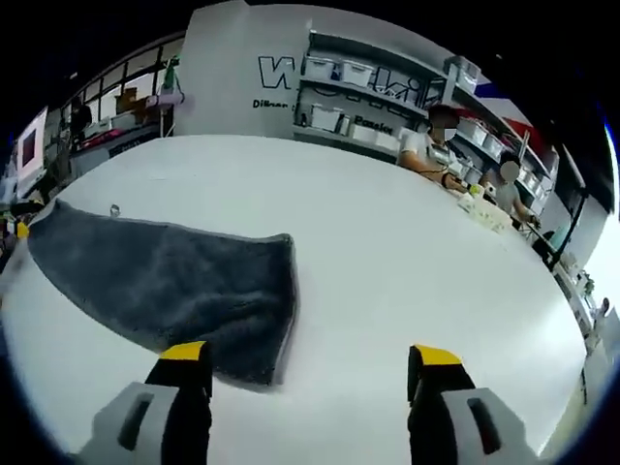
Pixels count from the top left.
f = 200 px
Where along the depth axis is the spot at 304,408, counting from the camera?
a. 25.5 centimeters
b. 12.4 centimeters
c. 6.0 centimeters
b
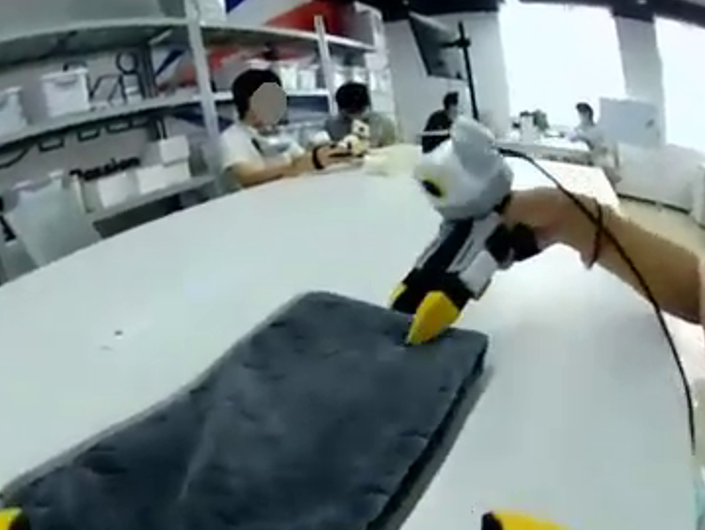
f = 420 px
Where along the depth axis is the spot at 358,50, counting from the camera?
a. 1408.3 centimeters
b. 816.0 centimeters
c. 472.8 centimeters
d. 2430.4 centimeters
c
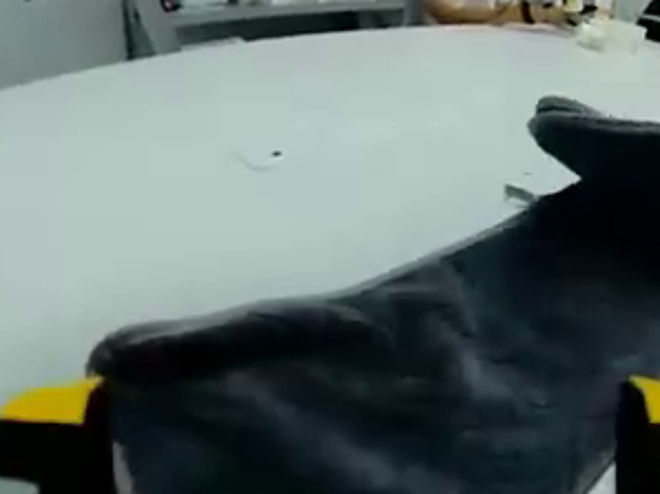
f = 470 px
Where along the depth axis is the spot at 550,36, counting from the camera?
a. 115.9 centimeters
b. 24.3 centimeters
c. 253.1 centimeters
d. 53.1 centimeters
a
